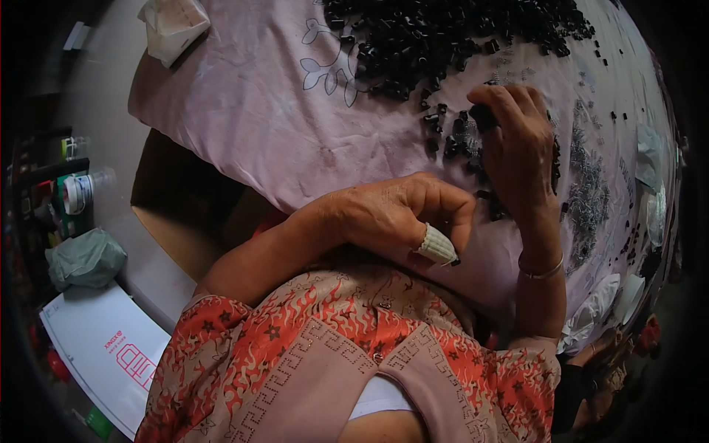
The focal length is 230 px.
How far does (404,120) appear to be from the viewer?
0.212m

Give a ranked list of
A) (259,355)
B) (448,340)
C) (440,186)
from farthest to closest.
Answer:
1. (448,340)
2. (440,186)
3. (259,355)

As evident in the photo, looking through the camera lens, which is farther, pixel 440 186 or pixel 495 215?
pixel 495 215

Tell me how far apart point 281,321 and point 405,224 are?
0.398 ft

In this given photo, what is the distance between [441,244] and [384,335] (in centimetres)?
9.0

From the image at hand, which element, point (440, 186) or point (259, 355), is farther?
point (440, 186)

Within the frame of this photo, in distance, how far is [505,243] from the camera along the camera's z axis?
245 mm

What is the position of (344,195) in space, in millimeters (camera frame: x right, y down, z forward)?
(-5, -17, 186)

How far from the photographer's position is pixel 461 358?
0.177 metres

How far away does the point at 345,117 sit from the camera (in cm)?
21.9

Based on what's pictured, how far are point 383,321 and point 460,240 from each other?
0.312ft

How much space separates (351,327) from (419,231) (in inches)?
4.01

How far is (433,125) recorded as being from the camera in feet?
0.696

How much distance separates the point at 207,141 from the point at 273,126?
92 millimetres

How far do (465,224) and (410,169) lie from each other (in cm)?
8.7

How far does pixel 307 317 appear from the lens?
180 millimetres

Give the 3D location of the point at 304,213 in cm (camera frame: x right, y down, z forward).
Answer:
(-4.1, -0.4, 20.2)

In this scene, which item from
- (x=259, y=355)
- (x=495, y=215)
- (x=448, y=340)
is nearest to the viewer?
(x=259, y=355)

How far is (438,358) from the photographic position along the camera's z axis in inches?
6.56

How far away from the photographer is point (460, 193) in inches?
6.55

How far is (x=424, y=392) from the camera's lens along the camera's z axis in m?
0.122

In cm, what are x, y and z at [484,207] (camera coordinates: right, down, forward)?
(15.7, -1.1, 23.3)
